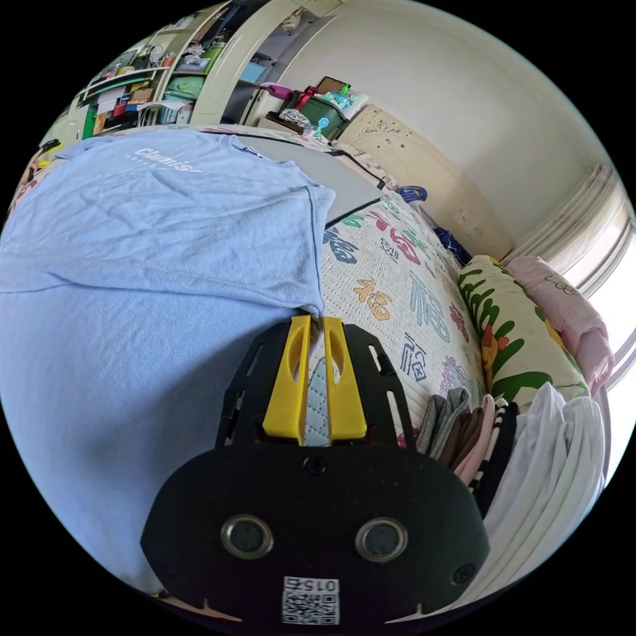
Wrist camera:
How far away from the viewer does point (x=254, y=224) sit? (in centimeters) around 21.0 centimeters
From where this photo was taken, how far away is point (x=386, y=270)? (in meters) around 0.382 meters
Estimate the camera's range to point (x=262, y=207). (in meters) around 0.235 meters
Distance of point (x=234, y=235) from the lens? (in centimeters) around 18.8 centimeters
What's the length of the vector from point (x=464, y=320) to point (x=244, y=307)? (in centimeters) around 78.5 centimeters
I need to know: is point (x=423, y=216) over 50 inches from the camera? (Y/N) Y
